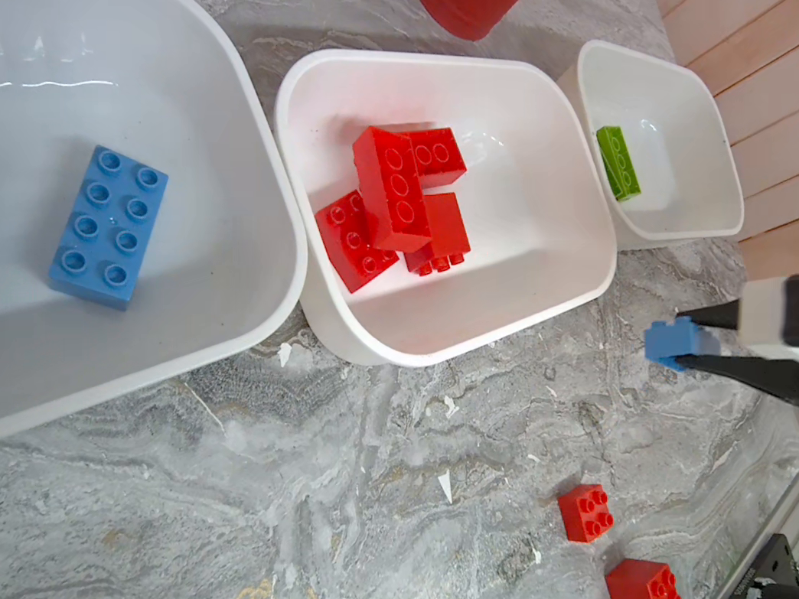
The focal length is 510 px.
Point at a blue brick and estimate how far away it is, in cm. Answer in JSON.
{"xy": [121, 196], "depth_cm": 23.7}
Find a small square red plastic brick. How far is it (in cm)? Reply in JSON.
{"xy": [641, 582], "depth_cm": 37.7}
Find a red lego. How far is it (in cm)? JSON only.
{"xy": [360, 263], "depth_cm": 30.2}
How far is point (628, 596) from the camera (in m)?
0.39
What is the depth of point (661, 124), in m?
0.56
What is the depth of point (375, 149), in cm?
29.0
